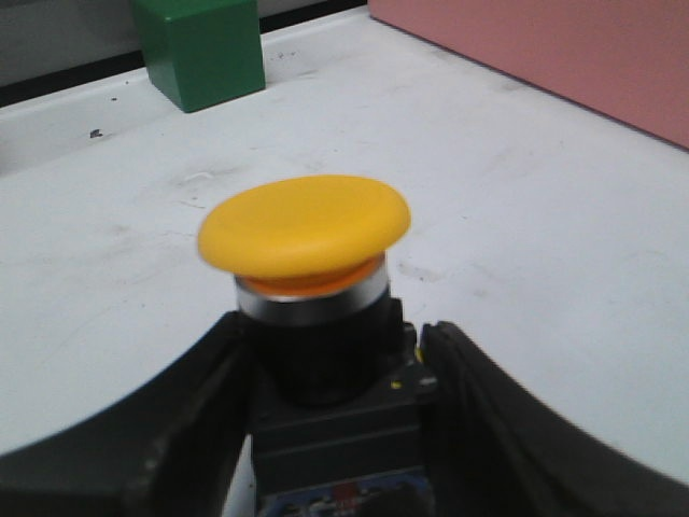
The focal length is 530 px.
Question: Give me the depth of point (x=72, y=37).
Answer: around 286 mm

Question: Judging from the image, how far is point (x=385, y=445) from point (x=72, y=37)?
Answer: around 282 mm

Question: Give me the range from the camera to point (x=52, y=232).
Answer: around 205 mm

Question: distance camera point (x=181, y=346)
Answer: around 163 mm

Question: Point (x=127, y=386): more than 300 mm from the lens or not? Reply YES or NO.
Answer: NO

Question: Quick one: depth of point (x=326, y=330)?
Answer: around 95 mm

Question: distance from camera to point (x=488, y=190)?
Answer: around 225 mm

